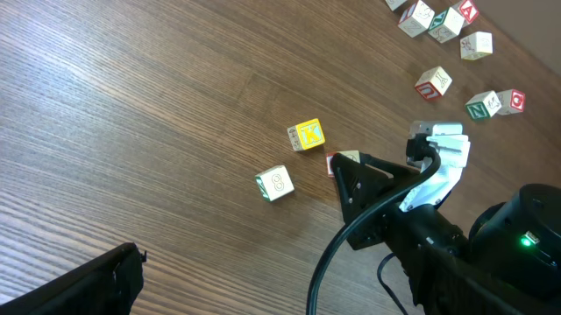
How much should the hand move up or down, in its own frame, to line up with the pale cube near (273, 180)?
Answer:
It's 8.4 centimetres down in the gripper's frame.
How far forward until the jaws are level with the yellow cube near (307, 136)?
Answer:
Looks like 22.9 centimetres.
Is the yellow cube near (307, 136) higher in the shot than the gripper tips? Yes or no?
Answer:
Yes.
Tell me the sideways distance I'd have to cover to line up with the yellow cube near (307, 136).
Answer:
3.0 centimetres to the right, roughly.
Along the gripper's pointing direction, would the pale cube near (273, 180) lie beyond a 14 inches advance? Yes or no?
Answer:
no
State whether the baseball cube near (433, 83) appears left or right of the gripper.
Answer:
Should be right.
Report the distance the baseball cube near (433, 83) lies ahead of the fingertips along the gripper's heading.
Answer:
31.6 centimetres or so.
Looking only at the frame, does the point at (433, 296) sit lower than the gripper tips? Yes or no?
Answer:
Yes.
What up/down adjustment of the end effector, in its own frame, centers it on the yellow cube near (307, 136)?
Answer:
You'd move 4.8 centimetres down.
